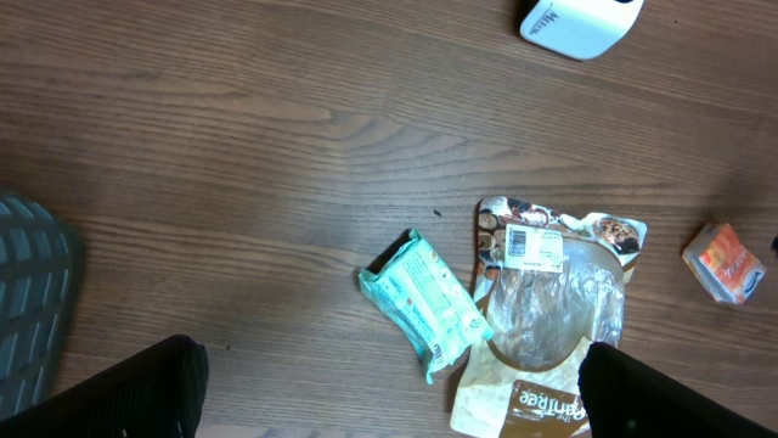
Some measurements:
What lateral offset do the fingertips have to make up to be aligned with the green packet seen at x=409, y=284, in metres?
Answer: Right 0.016 metres.
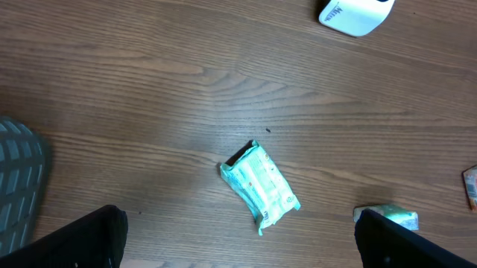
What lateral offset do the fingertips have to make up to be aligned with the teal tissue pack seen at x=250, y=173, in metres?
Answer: Right 0.015 metres.
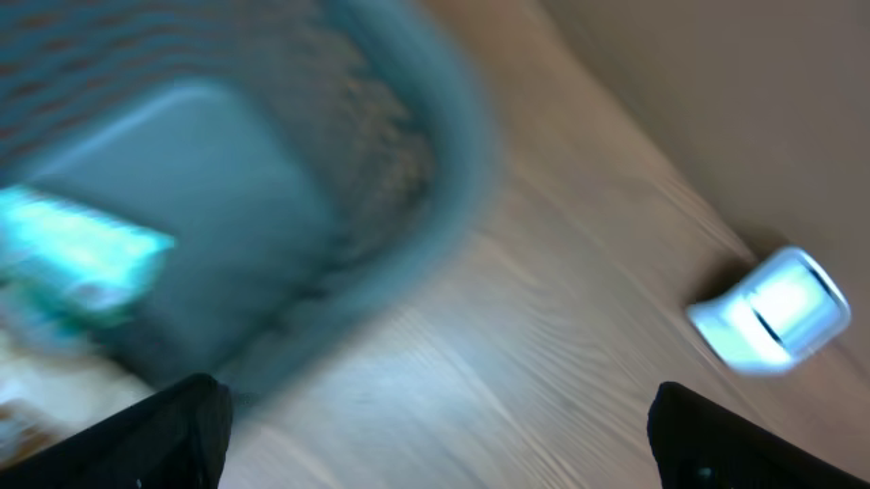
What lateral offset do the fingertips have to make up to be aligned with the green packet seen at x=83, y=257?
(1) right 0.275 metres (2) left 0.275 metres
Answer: 2
